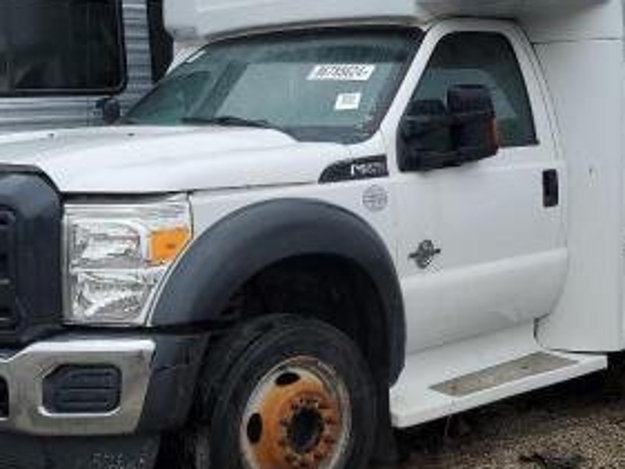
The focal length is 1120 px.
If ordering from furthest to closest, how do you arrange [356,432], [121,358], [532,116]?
1. [532,116]
2. [356,432]
3. [121,358]

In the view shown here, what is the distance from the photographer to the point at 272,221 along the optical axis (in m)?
4.15

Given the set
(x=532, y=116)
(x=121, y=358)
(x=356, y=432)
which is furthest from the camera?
(x=532, y=116)

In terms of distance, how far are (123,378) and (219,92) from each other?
1939 millimetres

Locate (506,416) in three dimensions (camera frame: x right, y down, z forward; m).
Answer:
(1.04, 0.98, 5.98)

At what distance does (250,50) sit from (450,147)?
131 cm

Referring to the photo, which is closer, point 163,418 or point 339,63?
point 163,418

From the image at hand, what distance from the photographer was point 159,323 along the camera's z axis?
3.87m

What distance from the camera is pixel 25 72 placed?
21.4 ft

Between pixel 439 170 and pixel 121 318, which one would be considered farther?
pixel 439 170

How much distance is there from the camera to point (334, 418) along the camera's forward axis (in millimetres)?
4457

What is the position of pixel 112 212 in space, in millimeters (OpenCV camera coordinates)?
(-688, -77, 3872)

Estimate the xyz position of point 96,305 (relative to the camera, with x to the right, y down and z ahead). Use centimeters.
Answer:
(-75, 25, 389)

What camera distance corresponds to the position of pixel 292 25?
5513 millimetres

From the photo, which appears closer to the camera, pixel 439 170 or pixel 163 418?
pixel 163 418

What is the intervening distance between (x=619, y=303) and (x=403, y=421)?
61.0 inches

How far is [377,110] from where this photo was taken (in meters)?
4.78

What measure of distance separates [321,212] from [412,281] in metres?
0.68

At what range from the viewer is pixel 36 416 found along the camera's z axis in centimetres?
386

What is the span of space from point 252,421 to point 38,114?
10.1 feet

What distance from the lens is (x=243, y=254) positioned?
404 cm

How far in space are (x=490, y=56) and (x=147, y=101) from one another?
5.69ft

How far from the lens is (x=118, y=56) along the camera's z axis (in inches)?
274
